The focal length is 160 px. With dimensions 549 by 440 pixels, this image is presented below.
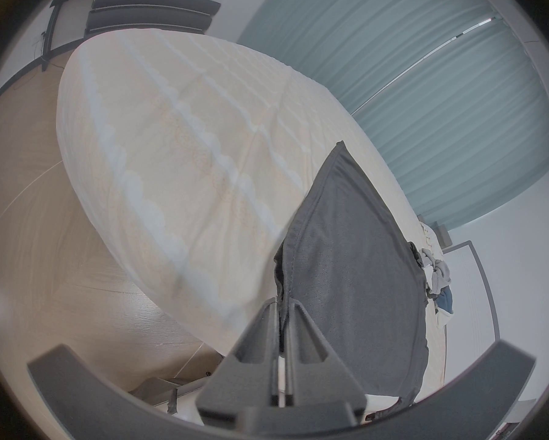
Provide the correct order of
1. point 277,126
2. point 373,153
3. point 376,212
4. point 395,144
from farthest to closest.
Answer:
point 395,144 > point 373,153 > point 376,212 > point 277,126

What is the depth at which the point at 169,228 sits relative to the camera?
0.302ft

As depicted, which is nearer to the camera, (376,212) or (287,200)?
(287,200)

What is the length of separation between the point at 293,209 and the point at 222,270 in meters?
0.093

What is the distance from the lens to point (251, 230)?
124mm

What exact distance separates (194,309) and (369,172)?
54.8cm

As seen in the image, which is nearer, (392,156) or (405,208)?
(405,208)

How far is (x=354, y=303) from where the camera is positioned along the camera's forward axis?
15.6 cm

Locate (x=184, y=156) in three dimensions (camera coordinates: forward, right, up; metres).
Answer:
(0.112, -0.073, 0.051)

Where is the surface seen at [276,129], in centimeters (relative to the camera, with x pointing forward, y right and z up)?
(21.1, 0.2, 13.1)

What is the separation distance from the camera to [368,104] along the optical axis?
108.9cm

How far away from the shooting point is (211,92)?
16.1cm

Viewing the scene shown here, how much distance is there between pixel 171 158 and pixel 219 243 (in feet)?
0.249

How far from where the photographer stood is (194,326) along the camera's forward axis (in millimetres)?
102

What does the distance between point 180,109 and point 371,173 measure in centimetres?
52.9

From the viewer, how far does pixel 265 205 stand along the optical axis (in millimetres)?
143

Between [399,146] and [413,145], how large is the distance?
0.138 m

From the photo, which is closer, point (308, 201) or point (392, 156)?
point (308, 201)

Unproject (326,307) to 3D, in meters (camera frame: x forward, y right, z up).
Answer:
(0.131, 0.048, -0.081)

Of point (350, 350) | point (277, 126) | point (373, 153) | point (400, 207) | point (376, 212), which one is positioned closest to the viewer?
point (350, 350)

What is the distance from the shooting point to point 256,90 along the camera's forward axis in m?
0.236

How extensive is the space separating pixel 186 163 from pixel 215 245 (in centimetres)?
6.9

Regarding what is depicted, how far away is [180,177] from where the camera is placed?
0.105 metres
